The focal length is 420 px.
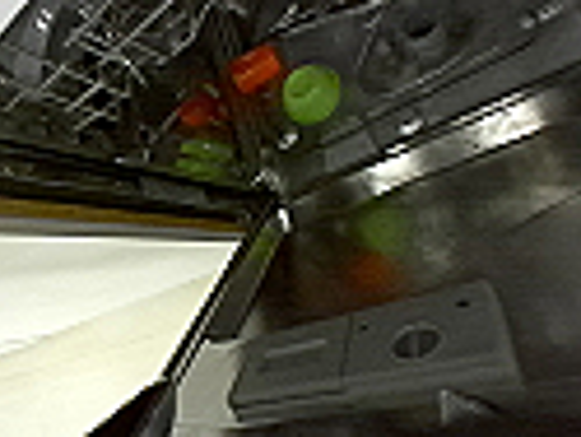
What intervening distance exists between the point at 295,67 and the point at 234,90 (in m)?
0.135

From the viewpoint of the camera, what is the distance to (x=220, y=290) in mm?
562

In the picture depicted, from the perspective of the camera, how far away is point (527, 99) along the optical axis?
22.47 inches

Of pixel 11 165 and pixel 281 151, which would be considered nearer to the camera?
pixel 11 165

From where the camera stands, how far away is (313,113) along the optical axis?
2.625 feet

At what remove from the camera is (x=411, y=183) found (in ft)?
1.987

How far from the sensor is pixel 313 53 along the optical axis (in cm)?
82.4

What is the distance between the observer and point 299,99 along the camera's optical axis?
0.787m

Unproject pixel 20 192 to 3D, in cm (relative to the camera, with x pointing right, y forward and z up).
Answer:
(-27.5, 40.5, 2.6)

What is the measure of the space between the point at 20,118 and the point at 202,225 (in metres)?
0.301

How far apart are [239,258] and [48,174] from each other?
0.959ft

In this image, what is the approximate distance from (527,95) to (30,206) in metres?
0.612

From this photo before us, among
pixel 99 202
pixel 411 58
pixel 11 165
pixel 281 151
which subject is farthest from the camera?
pixel 281 151

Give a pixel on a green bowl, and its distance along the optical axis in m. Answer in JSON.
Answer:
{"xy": [313, 95], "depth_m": 0.780}

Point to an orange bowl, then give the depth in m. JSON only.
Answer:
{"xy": [257, 67], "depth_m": 0.814}

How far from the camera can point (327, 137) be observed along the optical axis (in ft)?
2.612

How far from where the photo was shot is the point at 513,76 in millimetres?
648

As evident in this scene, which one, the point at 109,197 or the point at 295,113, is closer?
the point at 109,197

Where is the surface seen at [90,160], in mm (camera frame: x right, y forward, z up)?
(-229, 463, 67)
